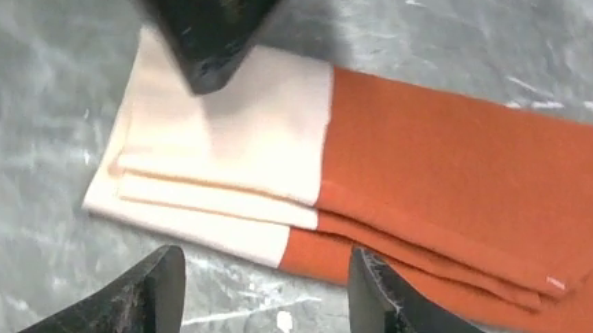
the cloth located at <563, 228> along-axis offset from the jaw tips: 69 millimeters.
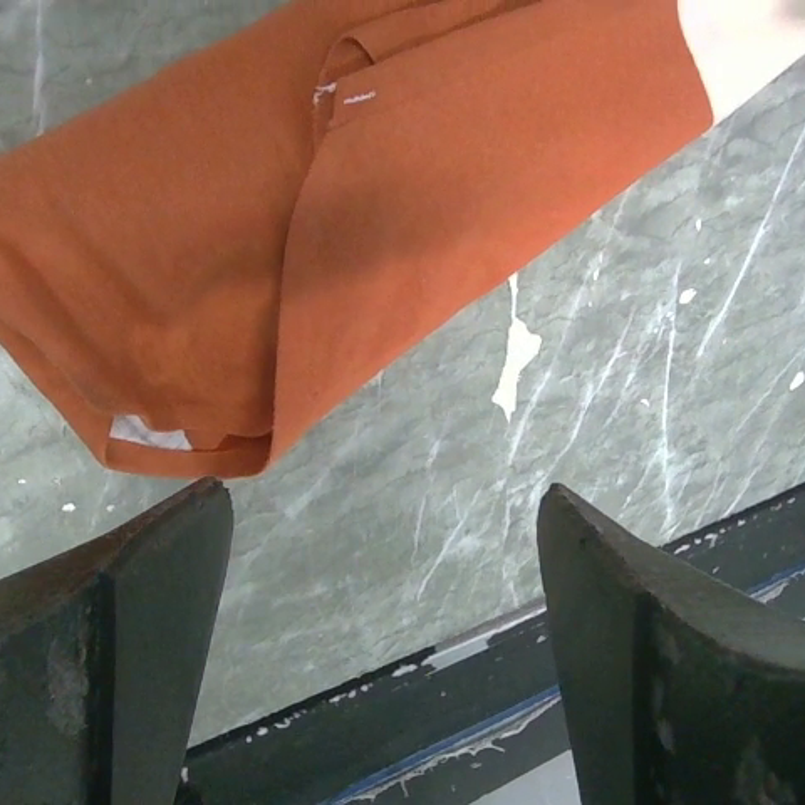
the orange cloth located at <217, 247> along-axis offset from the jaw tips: 66 millimeters.
